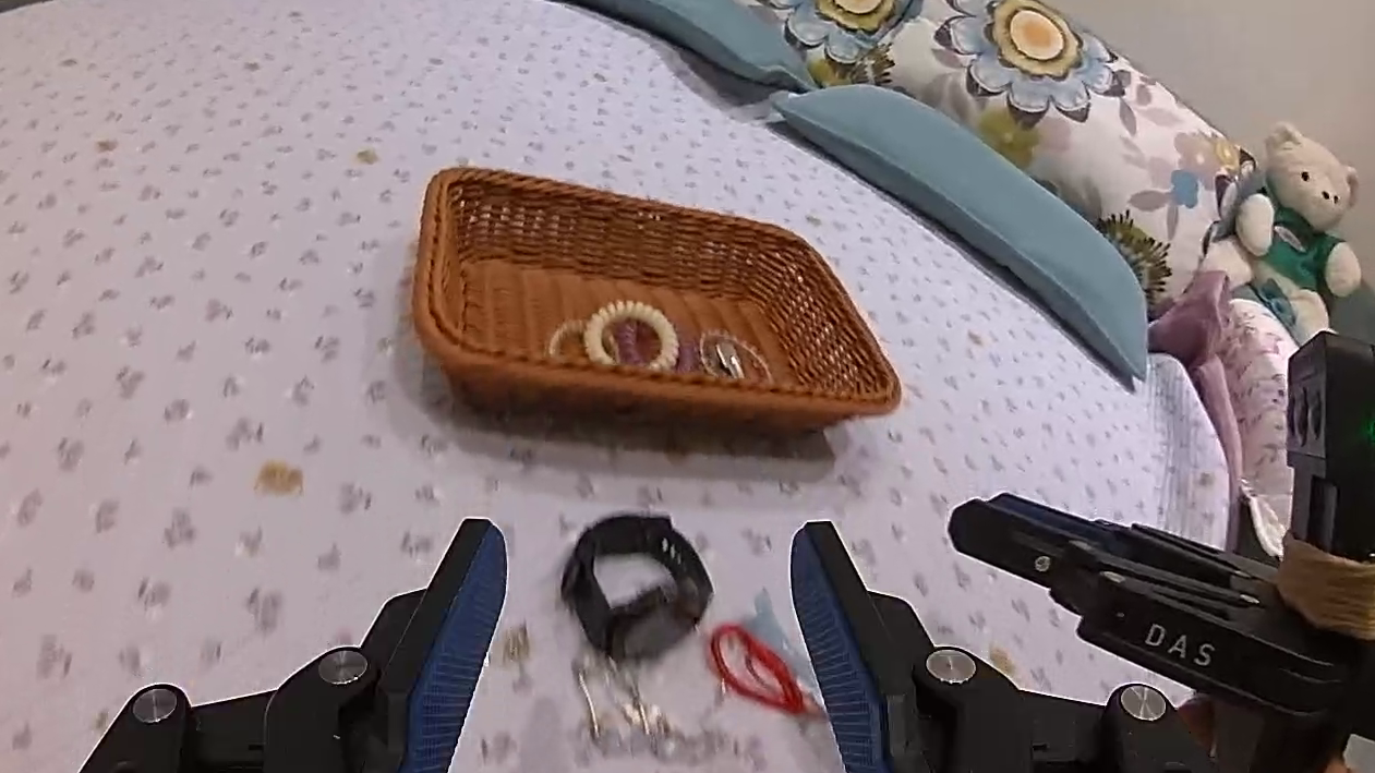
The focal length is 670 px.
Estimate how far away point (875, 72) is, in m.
1.029
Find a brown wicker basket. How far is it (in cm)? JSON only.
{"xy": [518, 256], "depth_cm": 45.4}
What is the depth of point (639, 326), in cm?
40.2
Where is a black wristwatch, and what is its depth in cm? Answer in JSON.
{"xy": [646, 625], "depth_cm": 25.6}
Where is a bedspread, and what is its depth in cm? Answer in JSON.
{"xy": [173, 433], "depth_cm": 25.1}
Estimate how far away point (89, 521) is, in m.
0.199
